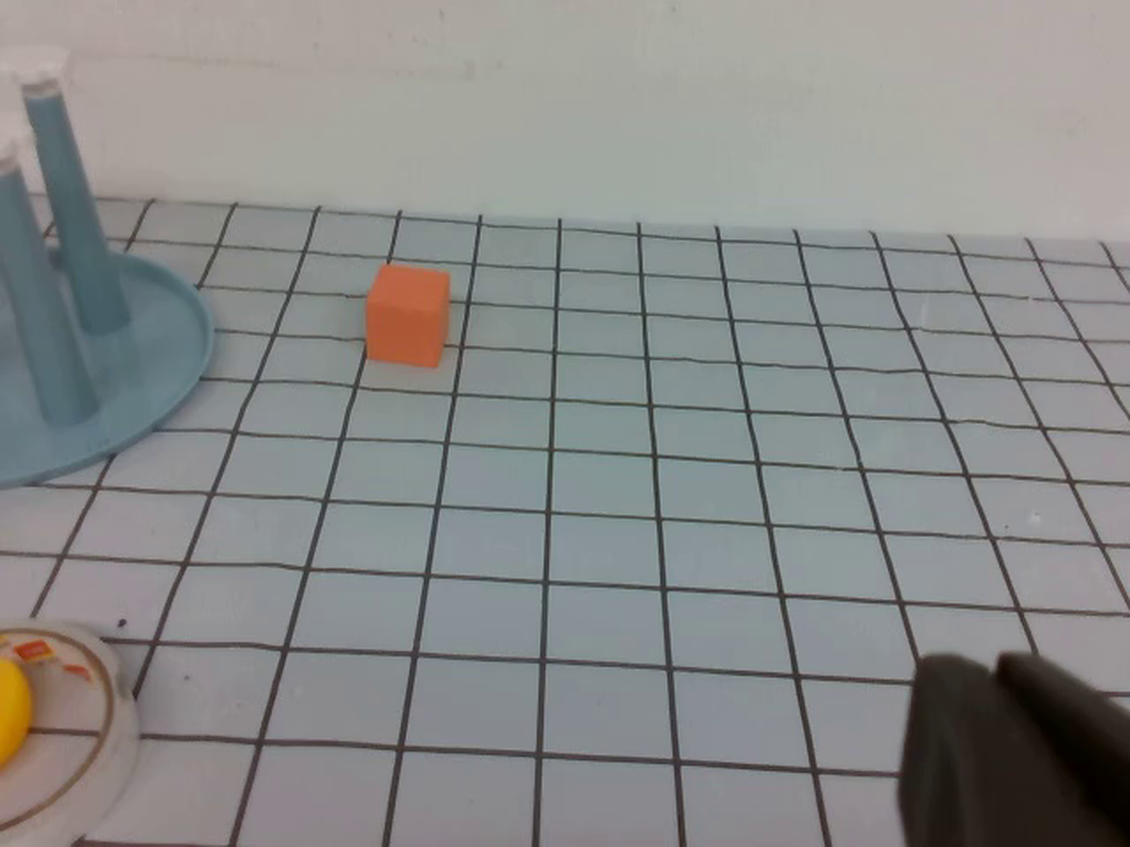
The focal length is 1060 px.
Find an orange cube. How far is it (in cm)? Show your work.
Pixel: (410, 299)
Edge pixels: (401, 363), (413, 266)
Span in the image = sqrt((413 - 401)**2 + (363 - 266)**2) = 98 px
Actual span ~ 5.0 cm
Depth = focal length * actual span / span in the image = 1060 * 5.0 / 98 = 54.1 cm
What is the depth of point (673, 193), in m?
0.664
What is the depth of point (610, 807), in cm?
36.9
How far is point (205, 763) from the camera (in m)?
0.370
